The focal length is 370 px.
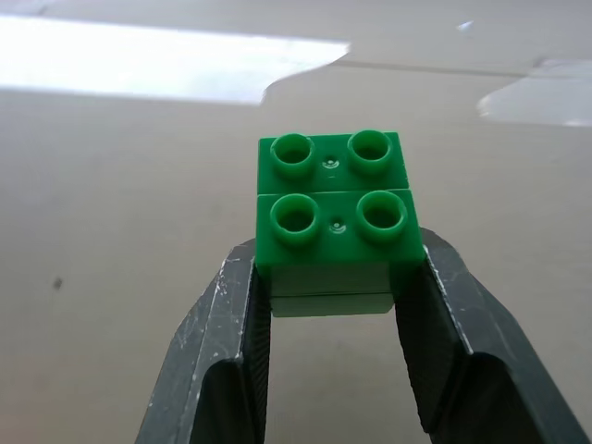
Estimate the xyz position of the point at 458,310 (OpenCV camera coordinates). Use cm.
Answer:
(2.7, 1.5, 6.0)

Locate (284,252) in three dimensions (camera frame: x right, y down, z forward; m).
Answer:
(-0.002, 0.006, 0.071)

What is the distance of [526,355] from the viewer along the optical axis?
0.06m

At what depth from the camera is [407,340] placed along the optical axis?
7.9 cm

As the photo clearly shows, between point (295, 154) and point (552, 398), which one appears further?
point (295, 154)

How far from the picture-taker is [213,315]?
6.3cm

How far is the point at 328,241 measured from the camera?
0.236 ft

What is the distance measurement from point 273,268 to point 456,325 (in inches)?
1.34

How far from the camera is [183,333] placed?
61mm

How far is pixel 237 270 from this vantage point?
2.84 inches

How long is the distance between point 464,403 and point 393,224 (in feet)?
0.11

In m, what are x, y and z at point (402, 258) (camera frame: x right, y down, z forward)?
(0.020, 0.007, 0.069)

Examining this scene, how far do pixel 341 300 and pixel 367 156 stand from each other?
3.4 centimetres

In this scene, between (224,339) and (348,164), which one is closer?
(224,339)

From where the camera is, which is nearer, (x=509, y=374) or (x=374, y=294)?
(x=509, y=374)

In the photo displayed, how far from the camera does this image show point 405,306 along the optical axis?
8.1 cm

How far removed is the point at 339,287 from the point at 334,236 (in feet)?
0.04

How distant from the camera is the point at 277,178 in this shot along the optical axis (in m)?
0.08

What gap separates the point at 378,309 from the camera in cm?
9.0
